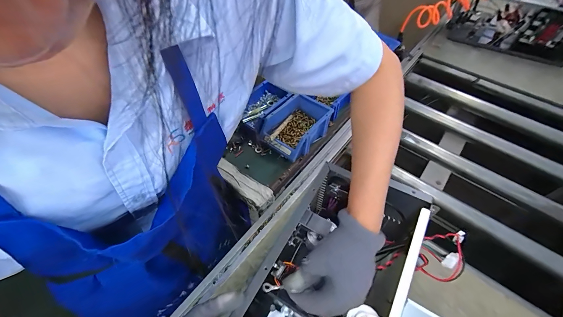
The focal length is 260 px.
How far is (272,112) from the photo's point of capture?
684 millimetres

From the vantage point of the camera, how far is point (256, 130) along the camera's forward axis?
0.695 meters

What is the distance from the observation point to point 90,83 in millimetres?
183

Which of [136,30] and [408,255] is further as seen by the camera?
[408,255]

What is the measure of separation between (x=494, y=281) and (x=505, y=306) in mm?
51

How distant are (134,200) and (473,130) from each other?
0.949m

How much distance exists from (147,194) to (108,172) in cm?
6.2

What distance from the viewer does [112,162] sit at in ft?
0.672

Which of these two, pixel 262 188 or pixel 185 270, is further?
pixel 262 188

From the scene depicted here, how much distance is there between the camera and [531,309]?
0.507 metres

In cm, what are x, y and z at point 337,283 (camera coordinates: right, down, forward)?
(6.5, 14.5, 29.8)

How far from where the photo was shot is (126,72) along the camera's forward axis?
171mm

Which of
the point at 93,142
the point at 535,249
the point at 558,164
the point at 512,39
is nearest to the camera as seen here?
the point at 93,142

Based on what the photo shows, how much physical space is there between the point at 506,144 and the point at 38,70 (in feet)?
3.436

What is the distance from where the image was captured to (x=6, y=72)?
0.483ft

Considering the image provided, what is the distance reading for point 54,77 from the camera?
0.167 metres

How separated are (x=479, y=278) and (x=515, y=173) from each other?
0.401 m

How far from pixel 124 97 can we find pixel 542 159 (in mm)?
1003

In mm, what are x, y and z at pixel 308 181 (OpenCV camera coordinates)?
(72, 63, 690)

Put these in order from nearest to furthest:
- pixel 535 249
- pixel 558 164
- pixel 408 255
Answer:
pixel 408 255, pixel 535 249, pixel 558 164

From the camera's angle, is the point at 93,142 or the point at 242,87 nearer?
the point at 93,142

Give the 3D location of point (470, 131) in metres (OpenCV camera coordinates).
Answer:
(0.605, -0.087, 0.820)

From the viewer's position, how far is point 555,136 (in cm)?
80.7
